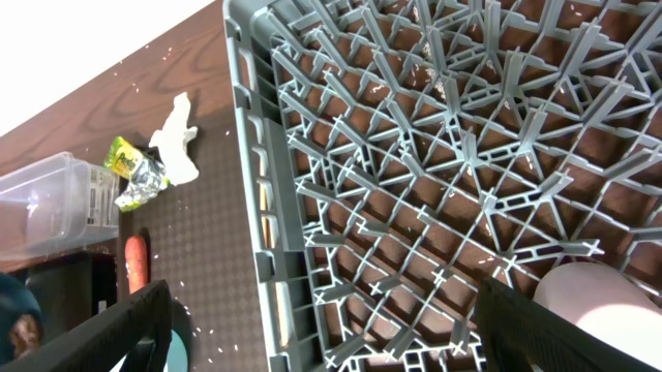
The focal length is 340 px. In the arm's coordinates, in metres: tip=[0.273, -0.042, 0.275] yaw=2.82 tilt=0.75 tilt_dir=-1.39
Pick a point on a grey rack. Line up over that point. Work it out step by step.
Grey rack: at (449, 92)
Going straight down, the gripper lands at: (437, 271)
Error right in the picture: about 0.024 m
Error up in the picture: about 0.184 m
Picture right, in the arm's axes = (cos(yaw), sin(yaw)) = (cos(2.82), sin(2.82)) = (-0.949, 0.316)
Picture up, in the arm's axes = (-sin(yaw), cos(yaw)) = (-0.316, -0.949)
Move = error right * picture right + error up * picture up = 0.024 * (-0.949, 0.316) + 0.184 * (-0.316, -0.949) = (-0.081, -0.167) m
New position = tip + move = (0.273, -0.042) + (-0.081, -0.167) = (0.192, -0.209) m
Length of the move = sqrt((-0.081)^2 + (-0.167)^2) = 0.186 m
Already lined up (within 0.02 m)? 0.186 >= 0.02, so no
